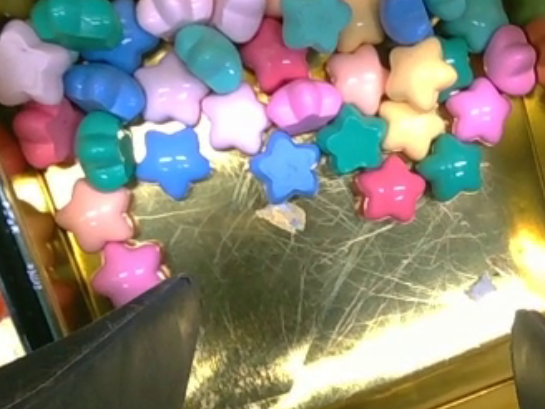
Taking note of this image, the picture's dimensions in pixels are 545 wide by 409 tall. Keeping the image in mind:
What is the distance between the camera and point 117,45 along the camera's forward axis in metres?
0.209

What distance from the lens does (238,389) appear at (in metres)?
0.232

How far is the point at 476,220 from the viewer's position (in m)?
0.236

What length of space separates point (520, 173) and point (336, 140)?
0.075 meters

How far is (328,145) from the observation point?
8.53 inches

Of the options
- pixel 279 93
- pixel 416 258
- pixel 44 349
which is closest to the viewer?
pixel 44 349

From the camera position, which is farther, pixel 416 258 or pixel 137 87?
pixel 416 258

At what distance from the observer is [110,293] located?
0.217 metres

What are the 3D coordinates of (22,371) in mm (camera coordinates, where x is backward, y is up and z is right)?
(-97, -24, -35)

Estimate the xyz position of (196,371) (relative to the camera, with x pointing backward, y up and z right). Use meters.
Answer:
(-0.231, -0.059, -0.026)

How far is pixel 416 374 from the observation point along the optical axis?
236 mm

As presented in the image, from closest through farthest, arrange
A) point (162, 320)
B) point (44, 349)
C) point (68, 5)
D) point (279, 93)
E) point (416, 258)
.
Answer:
point (44, 349) → point (162, 320) → point (68, 5) → point (279, 93) → point (416, 258)

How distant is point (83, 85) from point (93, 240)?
0.157 feet

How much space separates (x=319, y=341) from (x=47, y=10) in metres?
0.135

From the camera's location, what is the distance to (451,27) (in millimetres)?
223

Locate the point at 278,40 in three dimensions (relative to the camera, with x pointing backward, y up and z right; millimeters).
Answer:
(-218, 53, 3)

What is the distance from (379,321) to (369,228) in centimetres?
3.5

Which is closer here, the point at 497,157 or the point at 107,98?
the point at 107,98

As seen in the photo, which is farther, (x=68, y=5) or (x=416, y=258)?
(x=416, y=258)

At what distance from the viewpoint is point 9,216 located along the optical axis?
178mm

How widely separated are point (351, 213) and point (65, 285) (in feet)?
0.316

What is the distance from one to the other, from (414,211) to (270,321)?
2.54 inches

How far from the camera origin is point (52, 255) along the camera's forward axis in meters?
0.202
